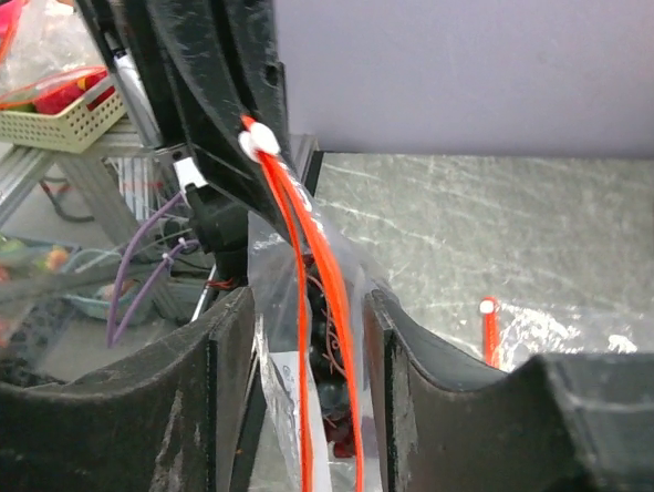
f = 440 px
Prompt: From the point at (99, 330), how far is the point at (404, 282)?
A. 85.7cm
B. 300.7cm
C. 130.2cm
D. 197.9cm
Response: C

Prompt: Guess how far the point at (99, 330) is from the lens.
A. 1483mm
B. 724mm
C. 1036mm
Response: A

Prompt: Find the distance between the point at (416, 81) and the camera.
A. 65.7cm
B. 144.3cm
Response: A

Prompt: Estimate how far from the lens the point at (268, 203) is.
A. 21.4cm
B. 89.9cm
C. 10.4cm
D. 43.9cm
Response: A

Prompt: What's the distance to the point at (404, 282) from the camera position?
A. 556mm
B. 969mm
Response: A

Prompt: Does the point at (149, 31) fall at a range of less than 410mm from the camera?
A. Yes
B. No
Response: A

